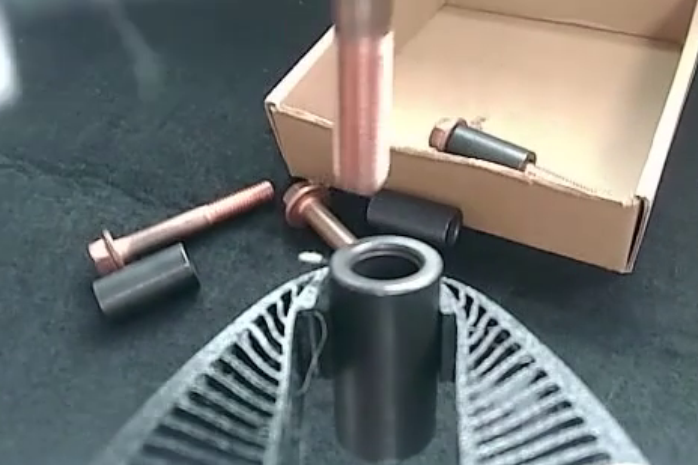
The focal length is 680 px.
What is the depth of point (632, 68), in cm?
34.7
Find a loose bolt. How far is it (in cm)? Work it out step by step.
Position in the image: (184, 221)
Edges: (92, 258), (267, 181)
Apparent size = sqrt((267 - 92)^2 + (258 - 181)^2) = 191 px
Actual size ≈ 7.8 cm
Depth = focal length * actual size / apparent size = 680 * 7.8 / 191 = 27.8 cm
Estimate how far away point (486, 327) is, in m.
0.114
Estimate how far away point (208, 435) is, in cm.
8.9
